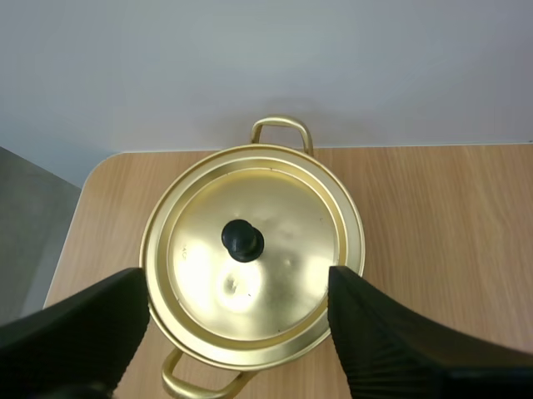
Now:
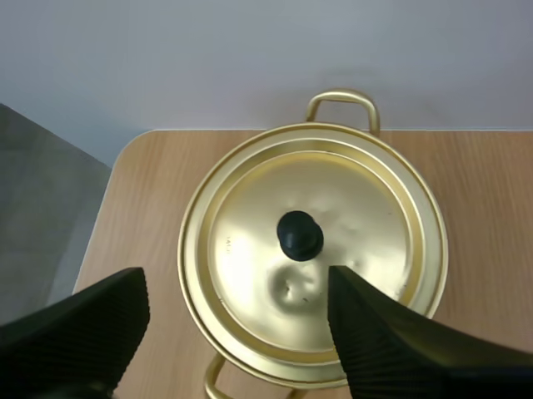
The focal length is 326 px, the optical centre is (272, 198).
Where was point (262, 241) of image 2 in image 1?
[215, 248]
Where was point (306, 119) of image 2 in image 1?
[251, 141]
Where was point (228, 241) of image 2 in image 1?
[184, 249]
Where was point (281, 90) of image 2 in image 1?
[232, 115]
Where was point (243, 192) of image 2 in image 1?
[198, 206]
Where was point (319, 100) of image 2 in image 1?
[260, 125]
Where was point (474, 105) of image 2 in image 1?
[396, 125]
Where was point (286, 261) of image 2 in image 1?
[234, 263]
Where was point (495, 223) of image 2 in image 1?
[418, 225]
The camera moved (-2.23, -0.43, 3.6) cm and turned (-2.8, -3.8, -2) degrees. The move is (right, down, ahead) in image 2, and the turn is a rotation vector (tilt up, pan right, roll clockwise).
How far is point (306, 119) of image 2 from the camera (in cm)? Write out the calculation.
In image 1: (251, 141)
Lens distortion: small
Without the rotation = (251, 141) rotated by (2.8, 3.8, 2) degrees = (275, 124)
Parallax in x = 275 − 306 = -31 px
Pixels from centre = 275 − 272 = 3 px
Depth = (focal length × move right − pixels from centre × move ahead) / parallax = (326 × (-2.23) − 3 × 3.6) / (-31) = (-726.98 − 10.8) / (-31) = -737.78 / (-31) = 23.8 cm
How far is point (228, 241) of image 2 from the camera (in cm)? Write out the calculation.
In image 1: (184, 249)
Lens distortion: small
Without the rotation = (184, 249) rotated by (2.8, 3.8, 2) degrees = (206, 229)
Parallax in x = 206 − 228 = -22 px
Pixels from centre = 206 − 272 = -66 px
Depth = (focal length × move right − pixels from centre × move ahead) / parallax = (326 × (-2.23) − (-66) × 3.6) / (-22) = (-726.98 − (-237.6)) / (-22) = -489.38 / (-22) = 22.2 cm
